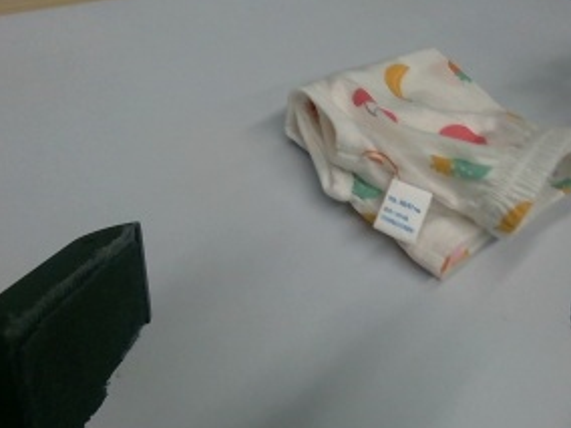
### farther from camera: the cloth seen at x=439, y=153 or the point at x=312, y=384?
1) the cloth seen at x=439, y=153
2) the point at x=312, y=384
1

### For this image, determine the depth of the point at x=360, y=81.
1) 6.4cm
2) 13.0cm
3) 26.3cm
3

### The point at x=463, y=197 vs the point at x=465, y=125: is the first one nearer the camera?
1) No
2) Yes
2

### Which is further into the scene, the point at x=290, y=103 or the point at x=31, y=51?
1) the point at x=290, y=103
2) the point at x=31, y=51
2

